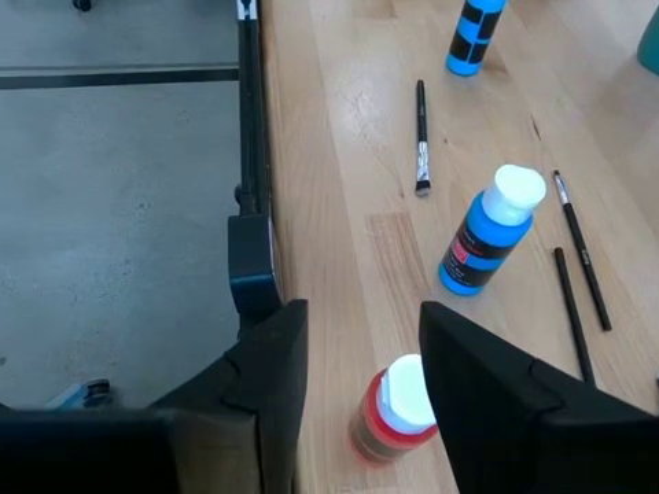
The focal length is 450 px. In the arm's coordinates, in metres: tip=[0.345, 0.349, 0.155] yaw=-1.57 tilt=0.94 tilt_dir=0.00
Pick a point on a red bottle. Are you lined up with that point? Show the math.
Red bottle: pixel (397, 406)
Spot straight below the gripper: (342, 442)
Error right in the image ≈ 0.016 m
Error up in the image ≈ -0.004 m
Image right, in the arm's axes = (cos(yaw), sin(yaw)) = (cos(-1.57), sin(-1.57)) = (0.001, -1.000)
Image up, in the arm's axes = (-sin(yaw), cos(yaw)) = (1.000, 0.001)
Move = error right * image right + error up * image up = 0.016 * (0.001, -1.000) + (-0.004) * (1.000, 0.001) = (-0.004, -0.016) m
Target = tip + move = (0.345, 0.349) + (-0.004, -0.016) = (0.341, 0.333) m
Distance to move = sqrt((-0.004)^2 + (-0.016)^2) = 0.016 m
Lined up (within 0.02 m)? 0.016 < 0.02, so yes
